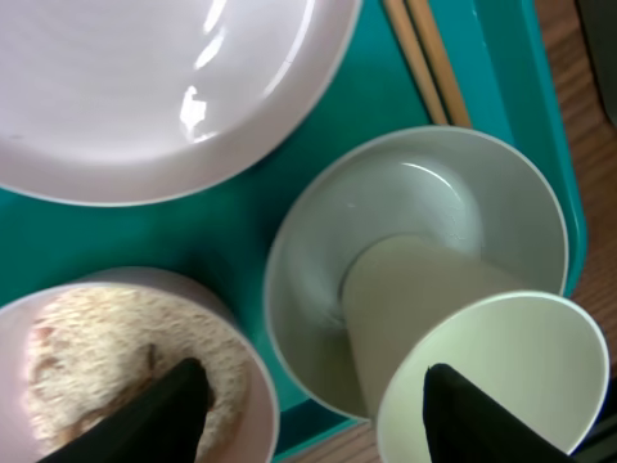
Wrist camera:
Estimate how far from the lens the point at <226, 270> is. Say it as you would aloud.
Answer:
Eight inches.
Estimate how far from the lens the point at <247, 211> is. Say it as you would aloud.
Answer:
Seven inches.
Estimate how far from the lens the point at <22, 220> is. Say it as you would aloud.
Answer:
Seven inches.
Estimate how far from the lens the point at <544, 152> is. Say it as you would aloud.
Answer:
Seven inches.
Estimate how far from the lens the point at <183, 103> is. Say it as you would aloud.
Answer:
Seven inches.
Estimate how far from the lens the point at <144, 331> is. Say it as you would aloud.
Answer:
Seven inches.
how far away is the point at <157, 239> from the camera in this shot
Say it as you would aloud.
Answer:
Seven inches.
